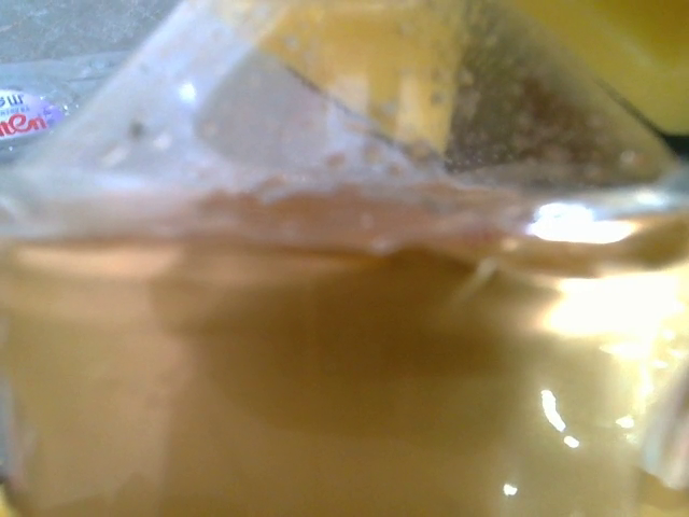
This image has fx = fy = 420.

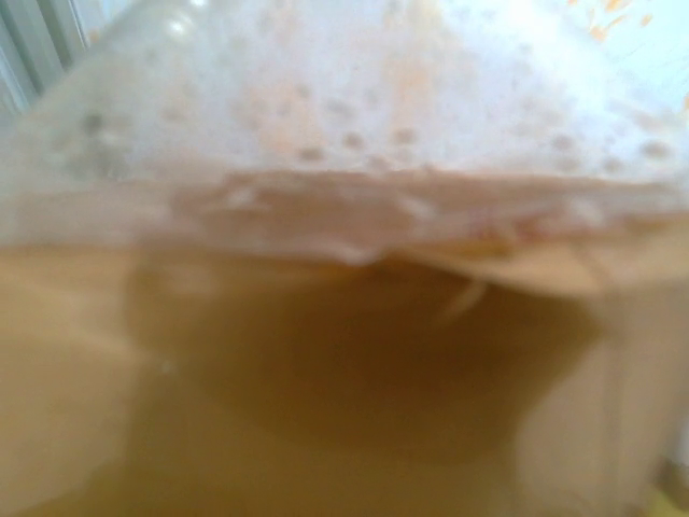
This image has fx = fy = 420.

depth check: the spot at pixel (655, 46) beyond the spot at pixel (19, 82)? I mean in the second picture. no
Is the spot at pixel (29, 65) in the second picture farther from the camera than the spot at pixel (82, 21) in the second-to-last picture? no
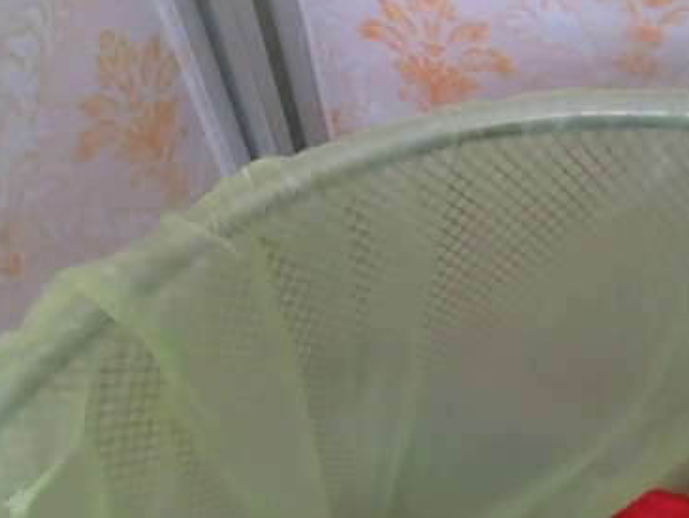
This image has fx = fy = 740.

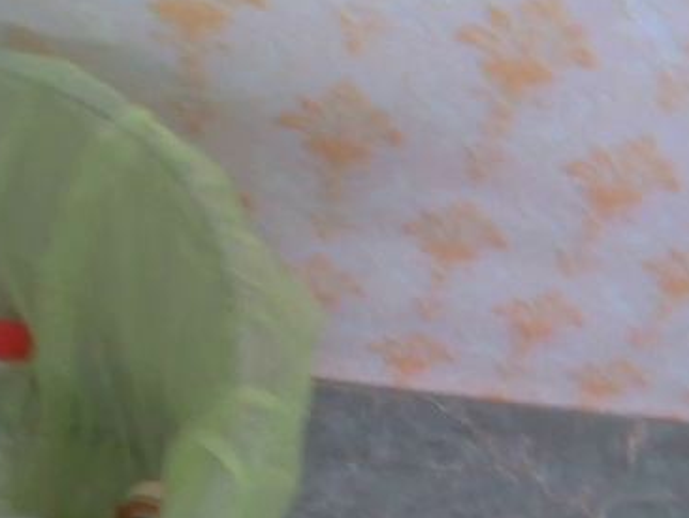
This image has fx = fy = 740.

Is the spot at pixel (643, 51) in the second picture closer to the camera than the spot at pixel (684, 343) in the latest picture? yes
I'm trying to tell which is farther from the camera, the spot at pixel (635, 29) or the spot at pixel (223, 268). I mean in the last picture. the spot at pixel (635, 29)
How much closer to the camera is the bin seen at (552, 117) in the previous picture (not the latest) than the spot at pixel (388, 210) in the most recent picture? 23.7 cm
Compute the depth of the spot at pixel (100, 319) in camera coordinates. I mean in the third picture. 14.9 cm
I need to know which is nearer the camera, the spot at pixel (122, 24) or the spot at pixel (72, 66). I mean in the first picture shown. the spot at pixel (72, 66)
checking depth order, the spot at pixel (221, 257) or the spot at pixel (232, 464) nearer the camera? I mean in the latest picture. the spot at pixel (232, 464)
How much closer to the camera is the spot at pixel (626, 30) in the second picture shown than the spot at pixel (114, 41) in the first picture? 18.0 cm
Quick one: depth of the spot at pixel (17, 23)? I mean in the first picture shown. 33.3 cm
